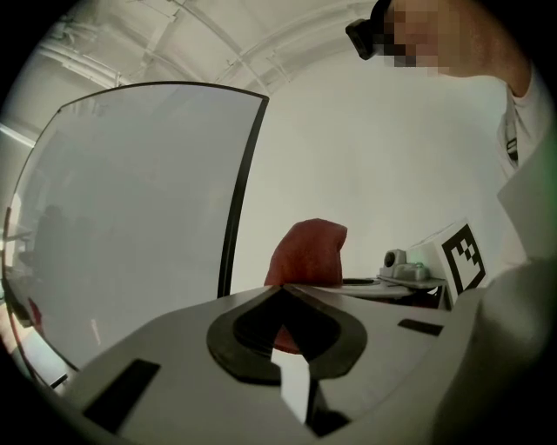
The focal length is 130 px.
Find the real distance, not the image one, between the spot at pixel (x=360, y=196) and the spot at pixel (x=361, y=180). (Unit: centimeters)
Answer:
7.1
distance camera the spot at pixel (x=343, y=160)
(Unit: centimeters)
Answer:
51.3
Which has the lower depth value, the spot at pixel (x=272, y=126) or the spot at pixel (x=384, y=149)?
Answer:
spot at pixel (x=384, y=149)
